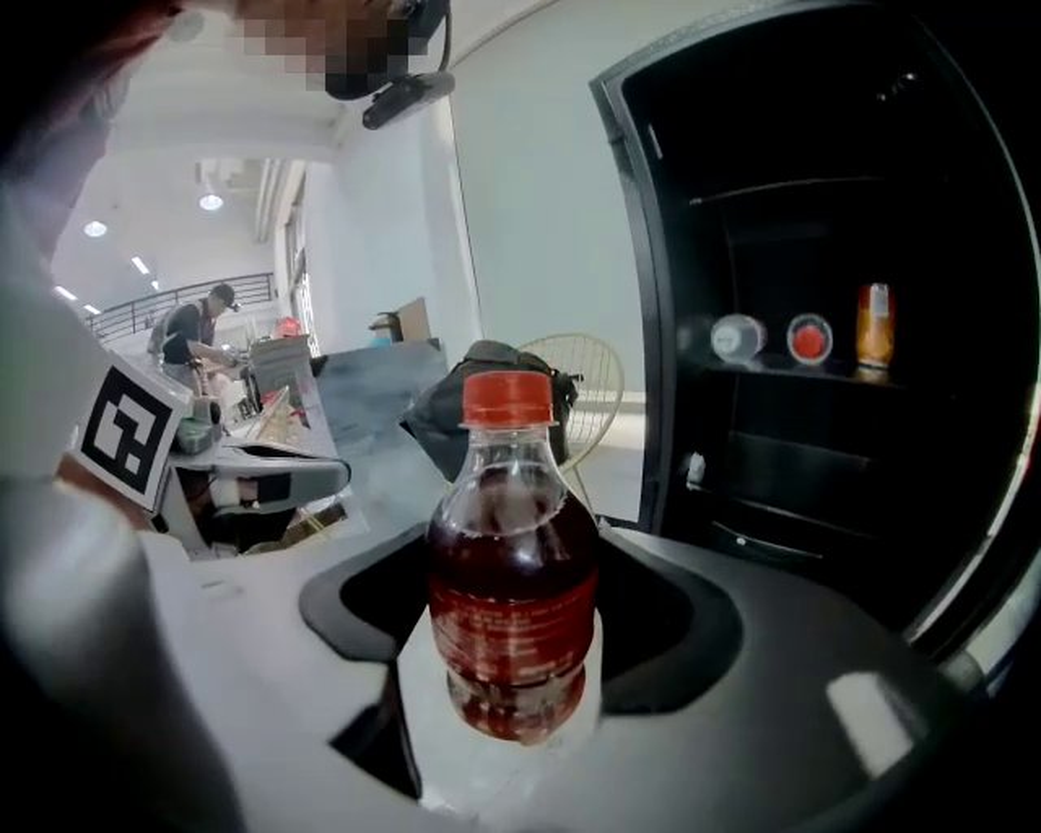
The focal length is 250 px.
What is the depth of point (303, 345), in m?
1.698
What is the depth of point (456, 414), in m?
0.539
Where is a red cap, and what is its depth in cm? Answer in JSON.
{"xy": [506, 397], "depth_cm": 8.5}
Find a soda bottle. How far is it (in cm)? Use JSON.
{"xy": [509, 568], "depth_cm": 7.3}
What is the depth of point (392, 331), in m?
1.130
